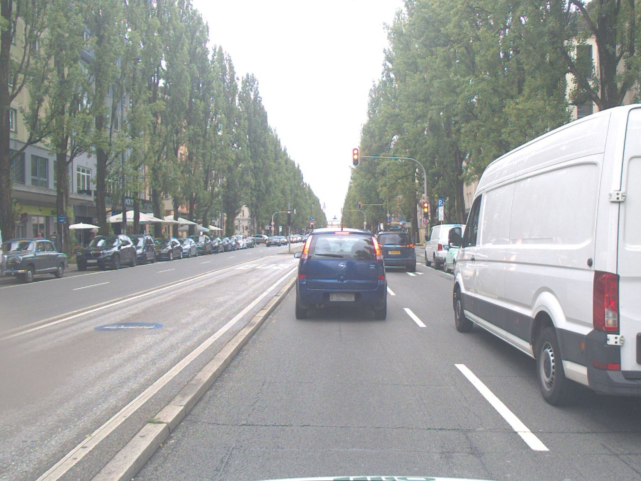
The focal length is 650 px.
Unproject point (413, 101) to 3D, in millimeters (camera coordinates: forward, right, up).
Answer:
(56744, 8204, 11694)

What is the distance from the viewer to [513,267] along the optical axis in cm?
716

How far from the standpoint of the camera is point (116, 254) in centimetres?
3184

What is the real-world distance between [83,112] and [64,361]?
119 feet

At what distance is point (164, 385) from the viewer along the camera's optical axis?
19.9 ft

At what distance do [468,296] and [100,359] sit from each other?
543cm

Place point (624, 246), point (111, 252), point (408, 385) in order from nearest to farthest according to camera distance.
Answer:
point (624, 246) < point (408, 385) < point (111, 252)

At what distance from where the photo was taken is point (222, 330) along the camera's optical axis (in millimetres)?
9499

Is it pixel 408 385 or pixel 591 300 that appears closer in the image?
pixel 591 300

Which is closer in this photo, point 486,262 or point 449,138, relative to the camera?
point 486,262

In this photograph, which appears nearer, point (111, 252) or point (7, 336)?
point (7, 336)

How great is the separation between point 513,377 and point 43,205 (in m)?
48.1

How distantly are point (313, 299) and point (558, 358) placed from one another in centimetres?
603

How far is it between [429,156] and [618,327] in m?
52.7

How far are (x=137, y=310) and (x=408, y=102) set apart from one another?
196 ft

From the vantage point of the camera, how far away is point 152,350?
799 cm

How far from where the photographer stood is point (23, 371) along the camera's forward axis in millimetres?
6763

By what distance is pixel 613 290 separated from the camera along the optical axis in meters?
4.73

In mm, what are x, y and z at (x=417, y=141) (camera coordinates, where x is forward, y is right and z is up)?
(57752, 8725, 8451)

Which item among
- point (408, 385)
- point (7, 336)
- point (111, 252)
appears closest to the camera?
point (408, 385)

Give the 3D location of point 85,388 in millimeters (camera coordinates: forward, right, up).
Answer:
(6025, -2139, -1289)

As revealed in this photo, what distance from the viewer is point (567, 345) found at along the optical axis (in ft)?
18.1

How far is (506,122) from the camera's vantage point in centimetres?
2836
